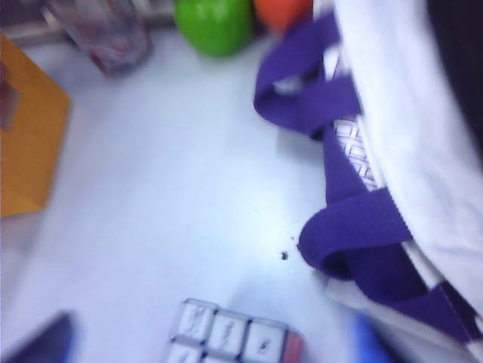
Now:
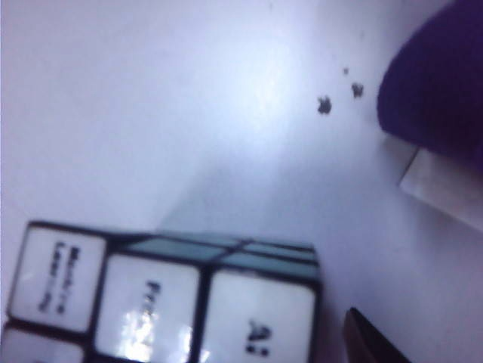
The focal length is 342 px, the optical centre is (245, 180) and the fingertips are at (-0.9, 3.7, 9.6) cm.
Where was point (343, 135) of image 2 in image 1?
[294, 270]
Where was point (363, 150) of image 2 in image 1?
[304, 278]
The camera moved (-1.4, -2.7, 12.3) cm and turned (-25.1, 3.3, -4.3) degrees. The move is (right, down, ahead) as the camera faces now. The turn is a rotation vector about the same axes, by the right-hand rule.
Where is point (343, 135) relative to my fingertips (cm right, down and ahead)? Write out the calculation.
Same point in image 1: (294, 270)
Lens distortion: small
Corrected for the turn = (294, 270) rotated by (25.1, -3.3, 4.3) degrees = (272, 120)
Disparity in x = 272 - 343 = -71 px
Pixels from centre = 272 - 245 = 27 px
Depth = (focal length * move right - pixels from centre * move ahead) / disparity = (342 * (-1.4) - 27 * 12.3) / (-71) = (-478.8 - 332.1) / (-71) = -810.9 / (-71) = 11.4 cm
Right of the camera = (x - centre x) * depth / focal length = (343 - 245) * 11.4 / 342 = 3.3 cm
Down from the camera = (y - centre y) * depth / focal length = (135 - 180) * 11.4 / 342 = -1.5 cm
From the fingertips = (right, down, depth) - fingertips = (3.3, -1.5, 11.4) - (-0.9, 3.7, 9.6) = (4.2, -5.2, 1.8) cm
Between the fingers? no
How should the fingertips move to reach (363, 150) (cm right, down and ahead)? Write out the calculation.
Same point in image 1: (304, 278)
Lens distortion: small
Corrected for the turn = (304, 278) rotated by (25.1, -3.3, 4.3) degrees = (281, 128)
Disparity in x = 281 - 363 = -82 px
Pixels from centre = 281 - 245 = 36 px
Depth = (focal length * move right - pixels from centre * move ahead) / disparity = (342 * (-1.4) - 36 * 12.3) / (-82) = (-478.8 - 442.8) / (-82) = -921.6 / (-82) = 11.2 cm
Right of the camera = (x - centre x) * depth / focal length = (363 - 245) * 11.2 / 342 = 3.9 cm
Down from the camera = (y - centre y) * depth / focal length = (150 - 180) * 11.2 / 342 = -1.0 cm
From the fingertips = (right, down, depth) - fingertips = (3.9, -1.0, 11.2) - (-0.9, 3.7, 9.6) = (4.8, -4.7, 1.6) cm
Between the fingers? no
